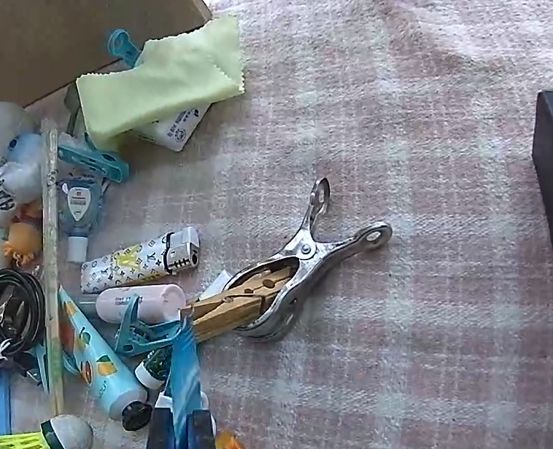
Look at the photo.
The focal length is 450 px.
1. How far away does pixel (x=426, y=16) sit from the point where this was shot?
~23.6 centimetres
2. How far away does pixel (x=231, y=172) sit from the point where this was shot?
~24.6 centimetres
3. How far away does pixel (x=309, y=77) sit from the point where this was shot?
~25.3 centimetres
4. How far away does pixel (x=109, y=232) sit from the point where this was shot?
~27.0 centimetres
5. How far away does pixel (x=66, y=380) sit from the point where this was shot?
~23.9 centimetres
